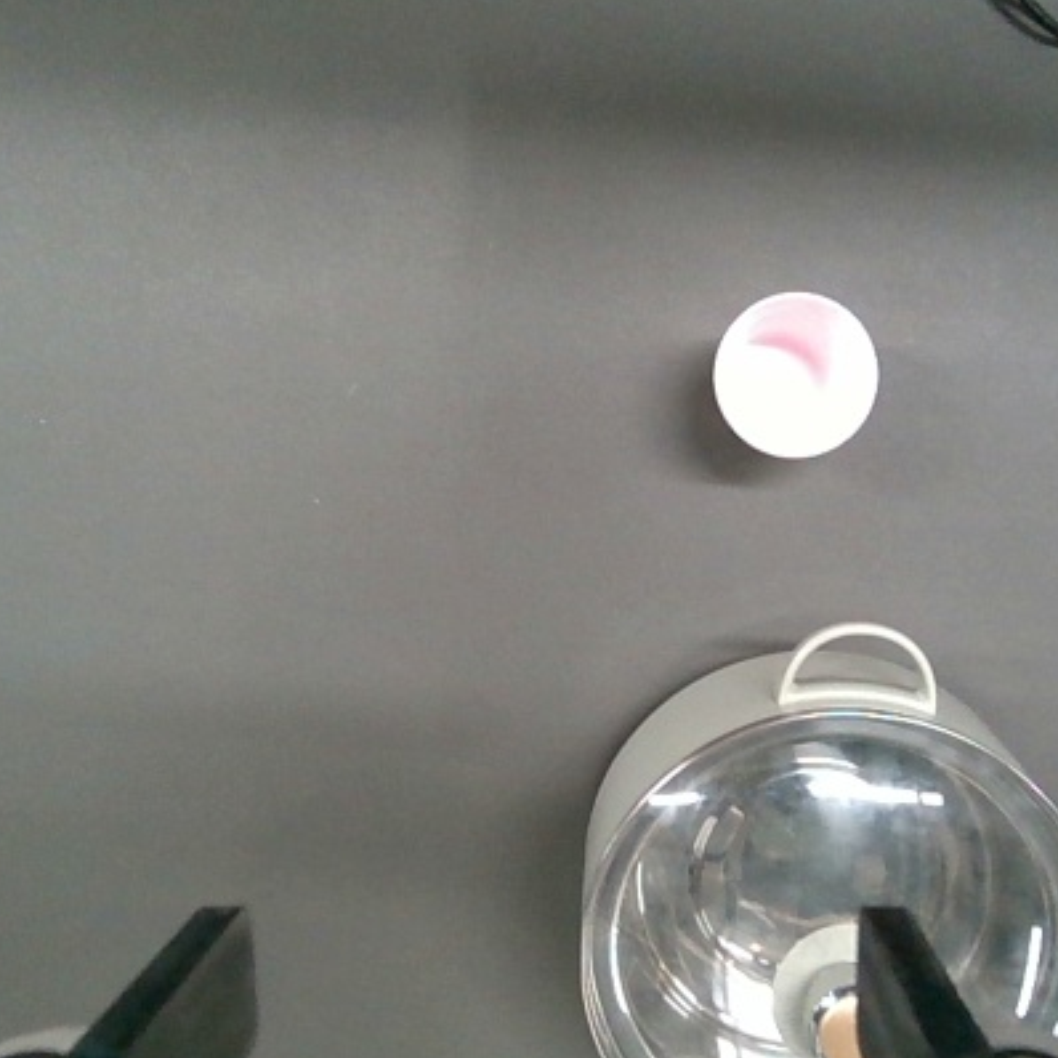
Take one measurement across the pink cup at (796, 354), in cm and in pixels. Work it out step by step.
Physical size ≈ 7.9 cm
Endpoints: (796, 293), (796, 458)
Size in the image = 458 - 293 = 165 px
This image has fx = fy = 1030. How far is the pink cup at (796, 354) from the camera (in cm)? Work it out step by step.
Depth = focal length × physical size / size in the image = 1030 × 7.9 / 165 = 49.3 cm
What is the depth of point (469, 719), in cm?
59.4
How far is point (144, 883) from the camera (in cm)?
61.4
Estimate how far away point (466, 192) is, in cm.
55.6
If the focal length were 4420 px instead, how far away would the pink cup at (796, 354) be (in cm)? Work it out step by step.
Depth = focal length × physical size / size in the image = 4420 × 7.9 / 165 = 211.6 cm
